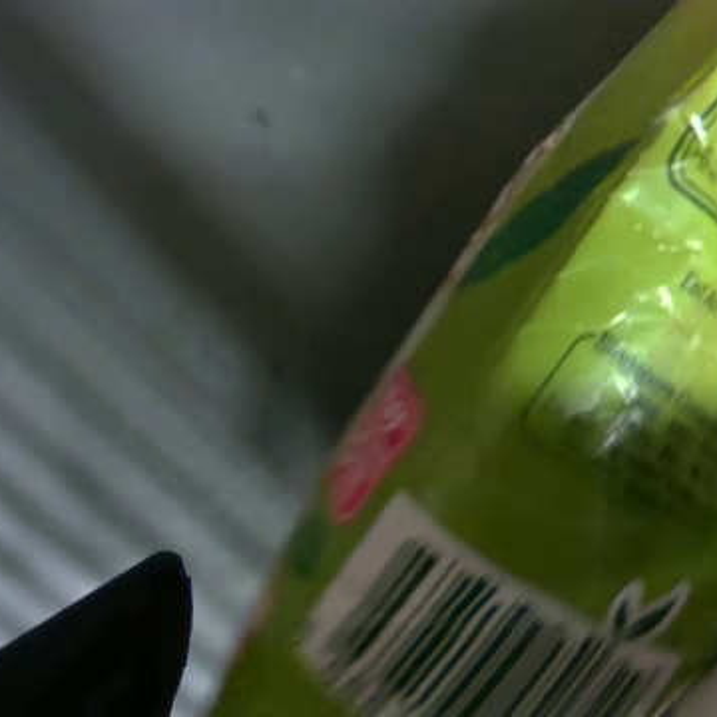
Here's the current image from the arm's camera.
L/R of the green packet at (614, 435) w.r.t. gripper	Right.
